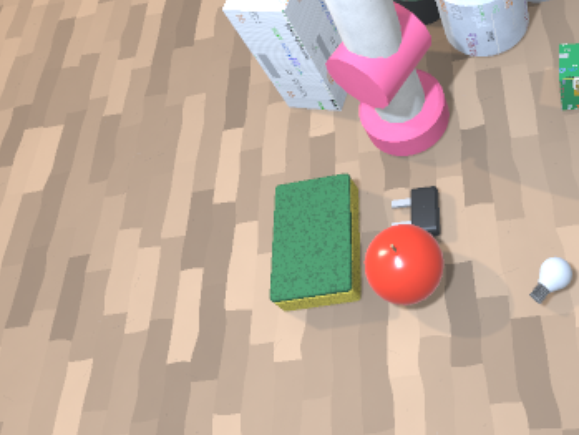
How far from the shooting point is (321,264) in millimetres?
593

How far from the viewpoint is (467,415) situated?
52.9 cm

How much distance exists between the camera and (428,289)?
54.5cm

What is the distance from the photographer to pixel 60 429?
2.171 ft

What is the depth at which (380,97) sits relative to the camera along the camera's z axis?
0.55m

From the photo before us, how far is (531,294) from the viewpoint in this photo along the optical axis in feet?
1.73

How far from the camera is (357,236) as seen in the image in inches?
24.27
